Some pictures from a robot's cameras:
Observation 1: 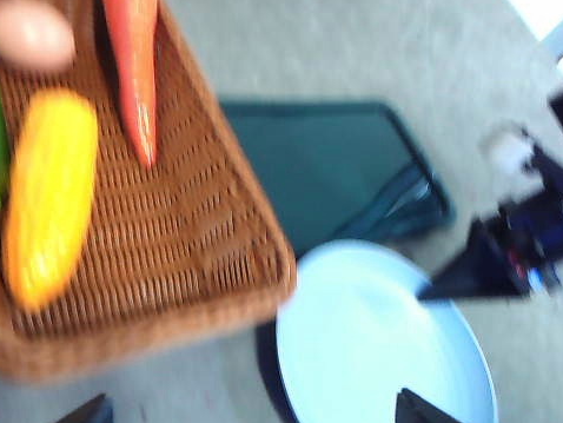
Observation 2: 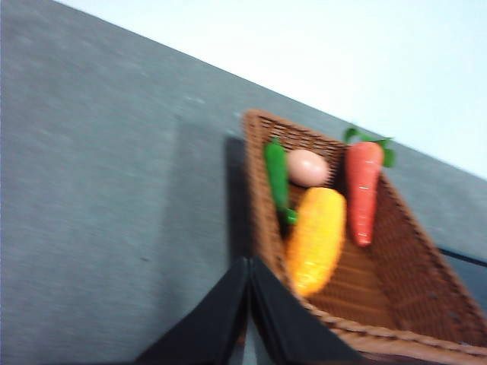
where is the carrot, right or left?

right

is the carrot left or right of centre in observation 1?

left

